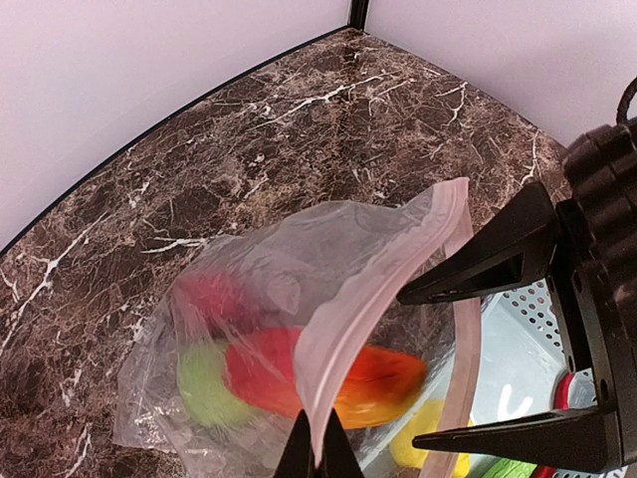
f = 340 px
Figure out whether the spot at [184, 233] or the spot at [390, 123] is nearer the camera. the spot at [184, 233]
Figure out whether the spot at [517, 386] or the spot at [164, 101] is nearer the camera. the spot at [517, 386]
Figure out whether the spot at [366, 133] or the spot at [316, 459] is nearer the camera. the spot at [316, 459]
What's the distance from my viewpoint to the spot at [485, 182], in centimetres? 44.9 centimetres
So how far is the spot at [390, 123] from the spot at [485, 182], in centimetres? 16.9 centimetres
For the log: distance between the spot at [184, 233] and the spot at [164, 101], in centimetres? 24.8 centimetres
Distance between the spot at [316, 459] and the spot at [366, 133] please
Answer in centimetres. 47.1 centimetres
